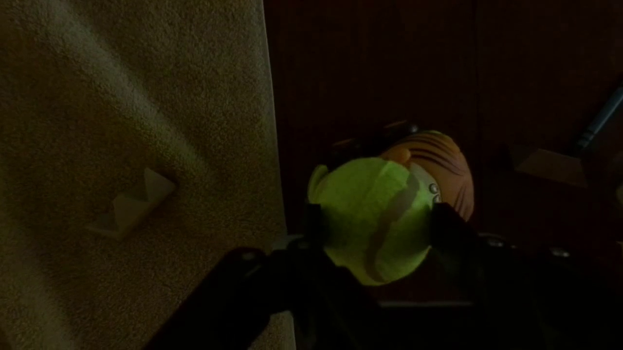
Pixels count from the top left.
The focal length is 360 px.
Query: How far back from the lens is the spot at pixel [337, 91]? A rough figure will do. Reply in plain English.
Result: The spot at pixel [337, 91] appears at a camera distance of 282 mm.
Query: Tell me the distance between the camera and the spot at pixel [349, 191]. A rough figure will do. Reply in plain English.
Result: From the viewpoint of this photo, the spot at pixel [349, 191] is 163 mm away.
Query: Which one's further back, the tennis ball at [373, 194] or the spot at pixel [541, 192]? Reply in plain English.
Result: Of the tennis ball at [373, 194] and the spot at pixel [541, 192], the one sitting further away is the spot at pixel [541, 192].
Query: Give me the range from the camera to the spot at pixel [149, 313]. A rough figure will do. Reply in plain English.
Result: The range from the camera to the spot at pixel [149, 313] is 283 mm.
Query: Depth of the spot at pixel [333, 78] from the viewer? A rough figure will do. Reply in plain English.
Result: The z-distance from the camera to the spot at pixel [333, 78] is 281 mm.
